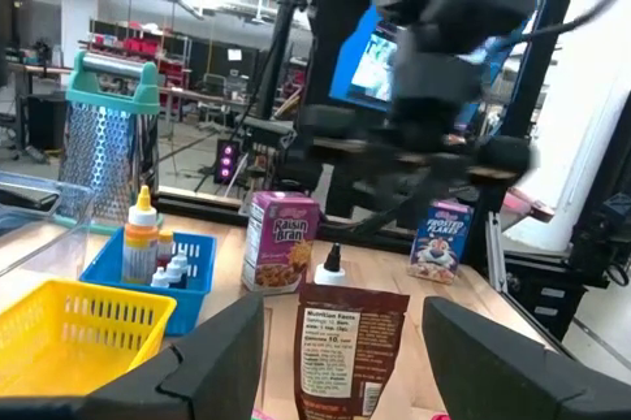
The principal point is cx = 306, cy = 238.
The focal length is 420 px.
Q1. in camera coordinates (x right, y down, z forward), what is the position of the brown packet? use centimeters.
A1. (3.0, 5.6, 29.0)

